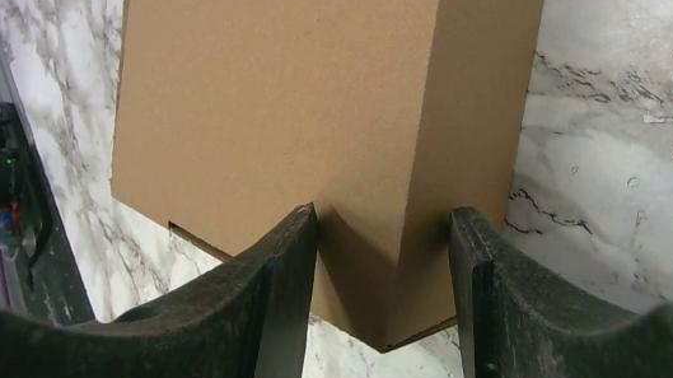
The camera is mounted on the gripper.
(1) Estimate the distance between the fingertips and the brown cardboard box at 333,10. Tell me briefly.
Solution: 2.4 inches from the fingertips.
